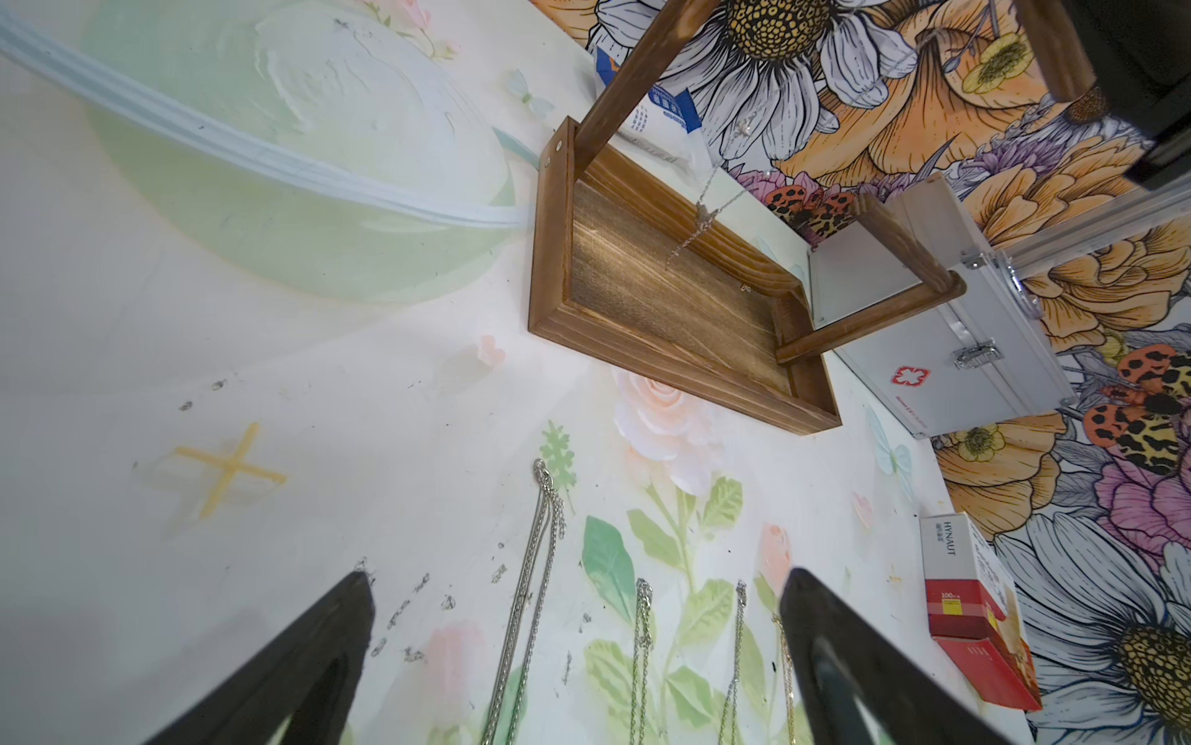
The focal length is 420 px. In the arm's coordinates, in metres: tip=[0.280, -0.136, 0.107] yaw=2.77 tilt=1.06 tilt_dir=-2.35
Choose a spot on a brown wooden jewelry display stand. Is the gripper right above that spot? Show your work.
Brown wooden jewelry display stand: at (704, 321)
Going straight down, the gripper lands at: (438, 592)
Offset right in the picture ≈ 0.207 m
Offset up in the picture ≈ 0.195 m
Picture right, in the arm's axes = (cos(yaw), sin(yaw)) = (cos(2.77), sin(2.77)) = (-0.932, 0.363)
Picture up, in the arm's axes = (-sin(yaw), cos(yaw)) = (-0.363, -0.932)
Move = offset right × picture right + offset up × picture up = 0.207 × (-0.932, 0.363) + 0.195 × (-0.363, -0.932) = (-0.264, -0.107) m
Target = tip + move = (0.280, -0.136) + (-0.264, -0.107) = (0.016, -0.243) m
Length of the move = √((-0.264)² + (-0.107)²) = 0.285 m
Lined up (within 0.02 m)? 0.285 ≥ 0.02, so no
